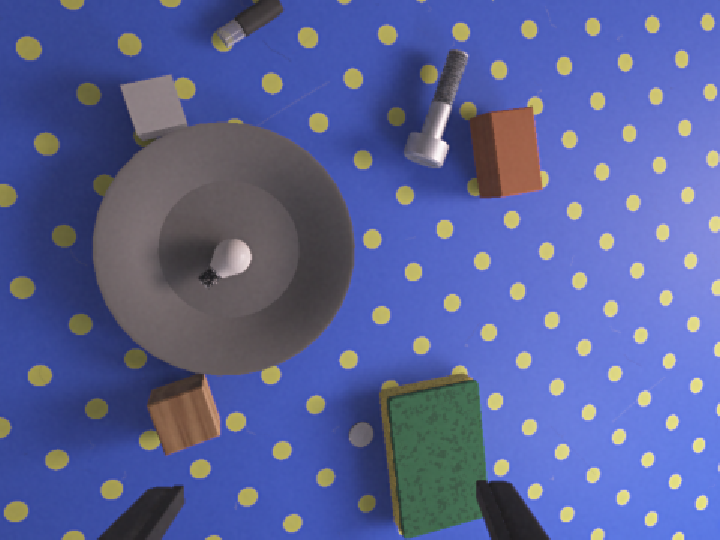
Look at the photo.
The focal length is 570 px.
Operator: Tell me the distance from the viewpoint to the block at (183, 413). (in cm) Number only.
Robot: 37.5
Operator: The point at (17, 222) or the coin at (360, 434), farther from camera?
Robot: coin at (360, 434)
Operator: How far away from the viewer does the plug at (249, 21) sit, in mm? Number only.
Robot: 385
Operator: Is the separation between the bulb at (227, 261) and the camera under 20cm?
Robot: no
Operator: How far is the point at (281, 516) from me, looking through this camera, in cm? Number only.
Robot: 43.6
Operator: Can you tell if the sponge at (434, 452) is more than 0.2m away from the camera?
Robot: yes
